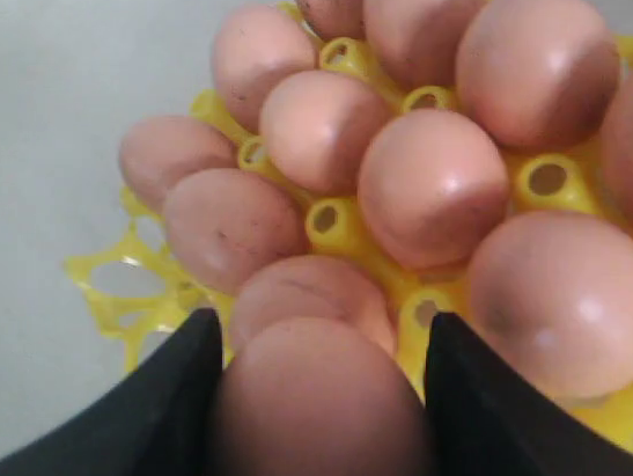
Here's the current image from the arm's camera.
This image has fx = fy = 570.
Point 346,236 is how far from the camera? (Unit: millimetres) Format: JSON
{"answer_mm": 182}
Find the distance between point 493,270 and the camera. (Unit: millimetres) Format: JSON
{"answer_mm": 135}
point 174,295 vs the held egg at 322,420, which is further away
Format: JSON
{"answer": "point 174,295"}
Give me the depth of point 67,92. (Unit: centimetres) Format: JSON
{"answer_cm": 40.7}
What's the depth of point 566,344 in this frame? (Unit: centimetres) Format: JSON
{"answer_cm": 12.5}
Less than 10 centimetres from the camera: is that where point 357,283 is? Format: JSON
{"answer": false}
